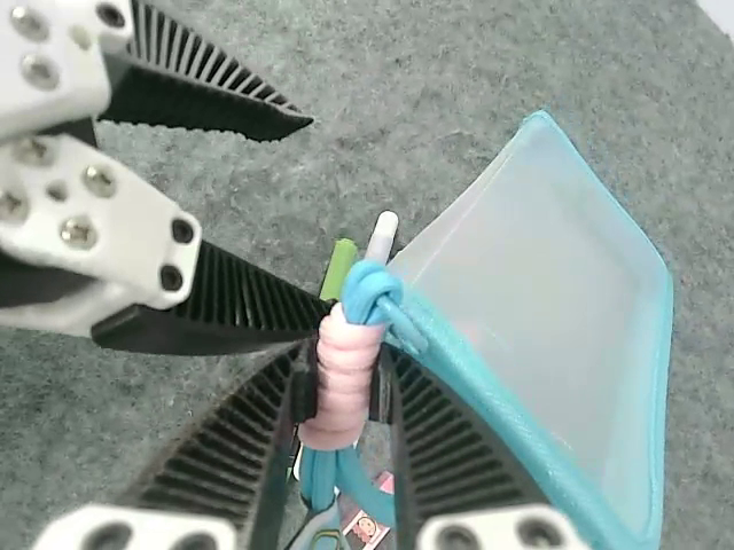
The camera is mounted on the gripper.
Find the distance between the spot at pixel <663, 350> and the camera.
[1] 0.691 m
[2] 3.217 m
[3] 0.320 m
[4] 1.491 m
3
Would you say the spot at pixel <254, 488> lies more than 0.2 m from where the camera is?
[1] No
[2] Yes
1
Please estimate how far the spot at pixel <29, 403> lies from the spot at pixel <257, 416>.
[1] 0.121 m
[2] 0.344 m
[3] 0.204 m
3
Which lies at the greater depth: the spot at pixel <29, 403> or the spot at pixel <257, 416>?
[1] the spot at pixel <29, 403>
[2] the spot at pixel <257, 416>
1
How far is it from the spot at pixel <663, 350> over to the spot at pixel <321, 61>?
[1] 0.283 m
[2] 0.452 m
1
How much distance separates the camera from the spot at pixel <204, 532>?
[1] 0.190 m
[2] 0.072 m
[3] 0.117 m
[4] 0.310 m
2
